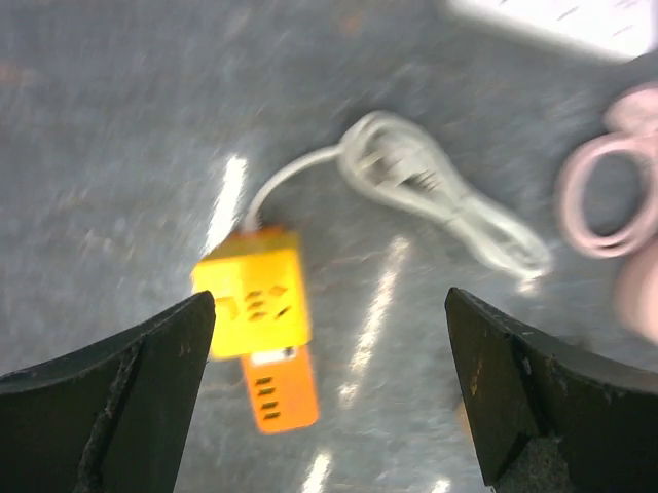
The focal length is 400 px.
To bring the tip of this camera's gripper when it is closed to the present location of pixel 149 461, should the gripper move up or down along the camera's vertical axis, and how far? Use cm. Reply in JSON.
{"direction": "down", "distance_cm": 3.3}

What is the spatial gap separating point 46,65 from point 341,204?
22.8cm

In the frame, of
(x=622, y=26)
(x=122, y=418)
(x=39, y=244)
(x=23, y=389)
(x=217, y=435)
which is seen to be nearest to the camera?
(x=23, y=389)

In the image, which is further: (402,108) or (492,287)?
(492,287)

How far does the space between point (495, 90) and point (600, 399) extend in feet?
0.959

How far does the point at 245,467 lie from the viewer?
36.1 centimetres

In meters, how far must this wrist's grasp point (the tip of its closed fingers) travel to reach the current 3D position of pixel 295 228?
0.172

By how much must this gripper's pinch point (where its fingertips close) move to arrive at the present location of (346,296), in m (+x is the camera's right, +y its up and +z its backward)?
(0.012, -0.021, -0.183)

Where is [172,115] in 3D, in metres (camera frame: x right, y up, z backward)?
(-0.118, 0.096, -0.290)

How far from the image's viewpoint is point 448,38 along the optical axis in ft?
0.963

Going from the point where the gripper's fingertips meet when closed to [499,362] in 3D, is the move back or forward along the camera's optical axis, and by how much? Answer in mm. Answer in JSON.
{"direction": "back", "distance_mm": 47}

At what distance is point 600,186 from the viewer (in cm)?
33.0

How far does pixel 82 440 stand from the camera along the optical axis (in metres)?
0.071

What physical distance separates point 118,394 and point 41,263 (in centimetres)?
28.6

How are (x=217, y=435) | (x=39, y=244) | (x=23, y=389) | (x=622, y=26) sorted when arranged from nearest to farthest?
(x=23, y=389), (x=622, y=26), (x=39, y=244), (x=217, y=435)

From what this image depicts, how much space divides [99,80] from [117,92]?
0.047 ft

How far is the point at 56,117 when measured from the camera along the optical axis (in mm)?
283

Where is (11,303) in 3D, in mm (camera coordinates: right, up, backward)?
(-251, -43, -310)

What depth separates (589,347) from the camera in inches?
14.32

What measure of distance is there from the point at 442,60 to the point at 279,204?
16.3 centimetres

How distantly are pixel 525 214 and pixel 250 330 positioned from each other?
239mm

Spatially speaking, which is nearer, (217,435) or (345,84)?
(345,84)

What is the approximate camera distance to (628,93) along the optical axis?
0.314 metres

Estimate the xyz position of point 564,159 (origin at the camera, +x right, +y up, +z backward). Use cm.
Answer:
(18.5, 7.1, -32.2)

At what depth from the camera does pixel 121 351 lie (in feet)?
0.288

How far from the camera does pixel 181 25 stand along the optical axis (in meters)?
0.277

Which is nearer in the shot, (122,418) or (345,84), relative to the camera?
(122,418)
